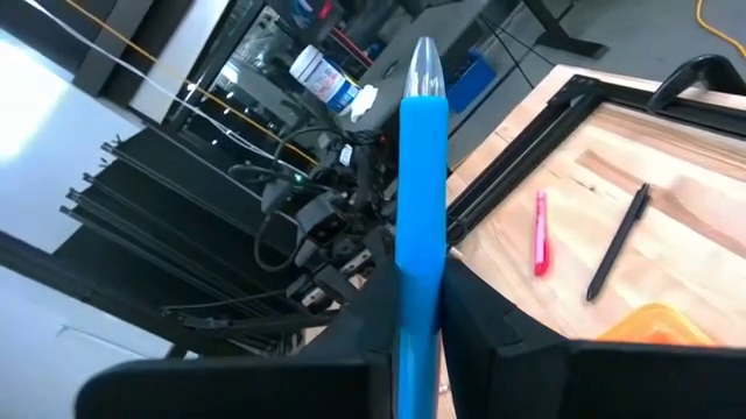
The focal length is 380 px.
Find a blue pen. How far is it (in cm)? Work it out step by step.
Pixel: (423, 114)
Edges: (397, 227), (444, 228)
Size in the image = √((444 - 397)² + (228 - 227)²) = 47 px
Real size ≈ 1.2 cm
Depth = focal length · real size / size in the image = 380 · 1.2 / 47 = 9.7 cm
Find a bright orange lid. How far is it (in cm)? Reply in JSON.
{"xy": [656, 325], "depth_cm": 30.9}
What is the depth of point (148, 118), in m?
3.269
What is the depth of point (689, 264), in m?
0.333
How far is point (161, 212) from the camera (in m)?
2.584
